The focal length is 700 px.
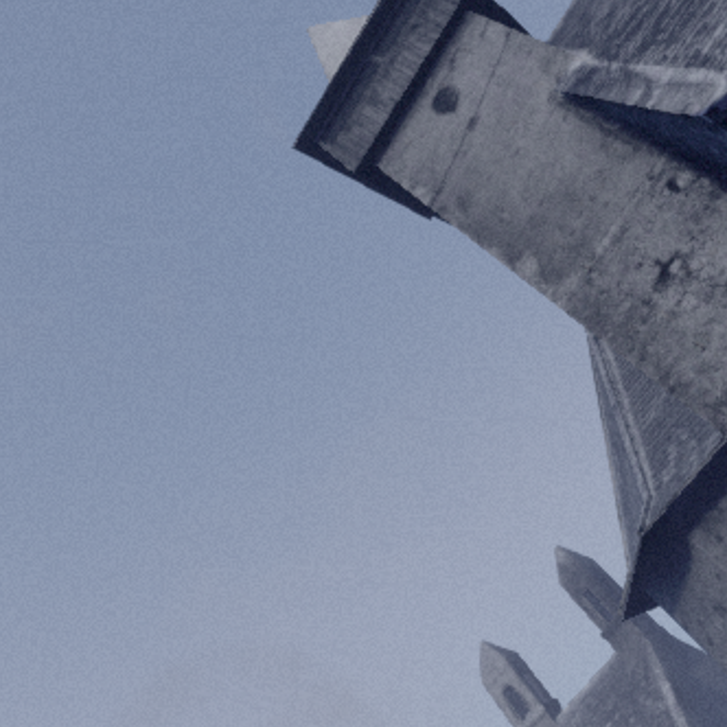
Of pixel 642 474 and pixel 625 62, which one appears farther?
pixel 642 474

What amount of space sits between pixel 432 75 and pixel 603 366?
7128mm

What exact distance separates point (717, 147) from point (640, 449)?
744 centimetres

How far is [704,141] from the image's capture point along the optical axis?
704 centimetres

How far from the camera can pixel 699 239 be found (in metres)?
8.49

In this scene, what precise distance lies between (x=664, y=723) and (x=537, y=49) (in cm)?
2256

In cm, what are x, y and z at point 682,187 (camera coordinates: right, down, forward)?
(399, -227, 870)

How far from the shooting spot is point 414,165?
1179cm

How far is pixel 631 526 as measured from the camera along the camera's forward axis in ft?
47.1

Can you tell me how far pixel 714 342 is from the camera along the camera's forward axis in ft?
27.0

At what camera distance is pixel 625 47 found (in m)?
8.89

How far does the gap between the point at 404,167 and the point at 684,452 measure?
6.84 m

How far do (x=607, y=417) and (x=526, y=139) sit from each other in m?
7.23

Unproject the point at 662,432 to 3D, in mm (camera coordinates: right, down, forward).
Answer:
(5385, 1127, 12949)

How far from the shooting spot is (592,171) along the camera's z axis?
9.55 meters

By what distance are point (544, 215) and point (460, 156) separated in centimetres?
198

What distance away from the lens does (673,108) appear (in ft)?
21.6

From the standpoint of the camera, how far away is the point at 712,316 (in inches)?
326

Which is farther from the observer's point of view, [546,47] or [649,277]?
[546,47]

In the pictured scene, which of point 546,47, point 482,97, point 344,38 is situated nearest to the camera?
point 546,47

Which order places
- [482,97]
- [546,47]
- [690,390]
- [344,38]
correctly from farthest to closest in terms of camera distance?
1. [344,38]
2. [482,97]
3. [546,47]
4. [690,390]

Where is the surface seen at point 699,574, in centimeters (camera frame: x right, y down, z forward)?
(573, 348, 1252)

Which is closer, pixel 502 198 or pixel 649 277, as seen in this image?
pixel 649 277
